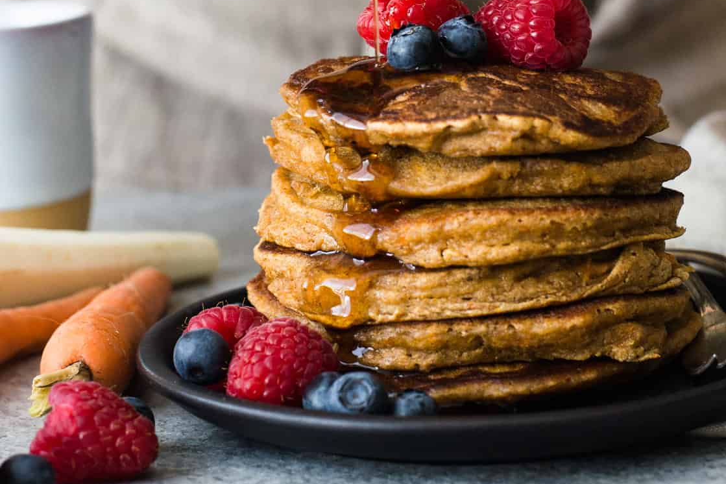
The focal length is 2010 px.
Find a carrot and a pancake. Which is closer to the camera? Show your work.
Carrot: at (103, 336), depth ≈ 50.3 cm
Pancake: at (513, 335), depth ≈ 44.5 cm
Depths: 44.5 < 50.3
Closer to the camera: pancake
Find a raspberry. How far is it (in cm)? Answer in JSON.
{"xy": [94, 435], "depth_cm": 43.2}
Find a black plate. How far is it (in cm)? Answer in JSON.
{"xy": [492, 431], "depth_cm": 41.2}
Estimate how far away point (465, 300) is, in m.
0.447
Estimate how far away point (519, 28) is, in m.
0.478
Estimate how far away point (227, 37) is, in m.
0.765
